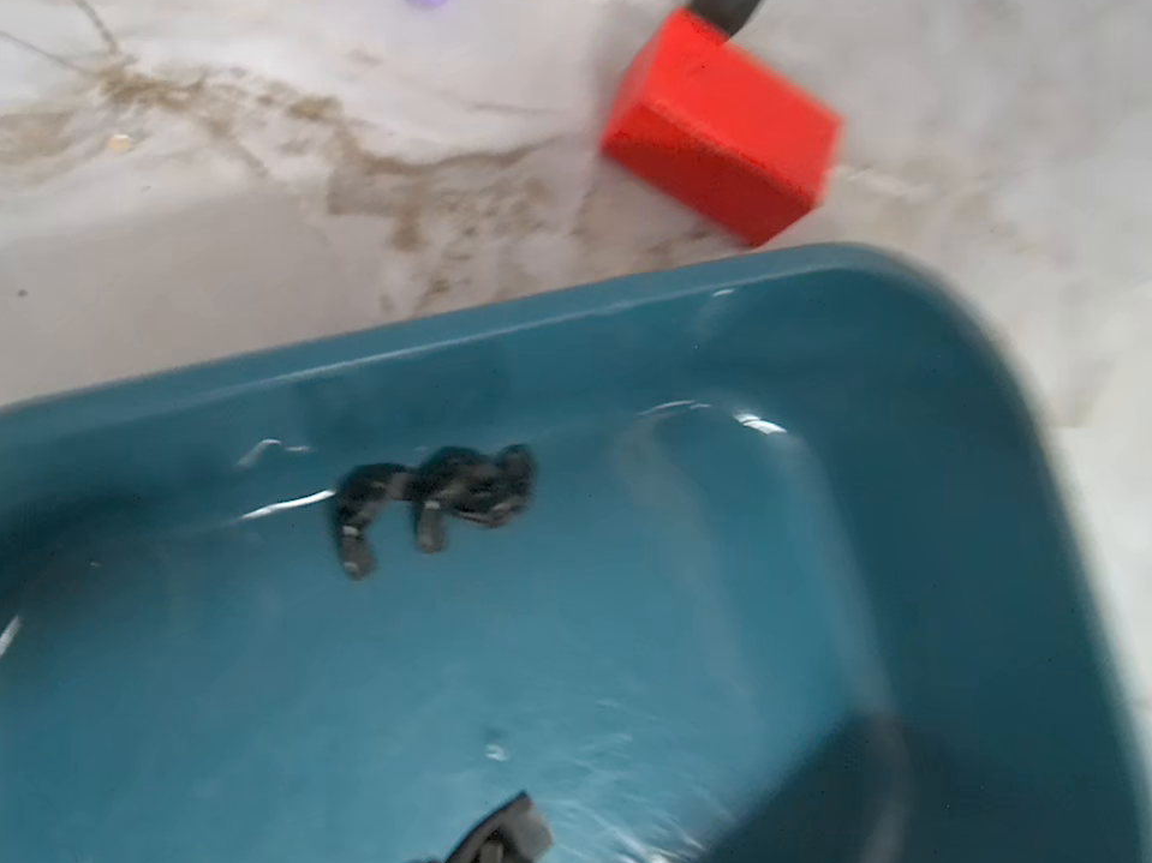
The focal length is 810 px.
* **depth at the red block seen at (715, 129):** 21 cm
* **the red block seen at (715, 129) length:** 6 cm
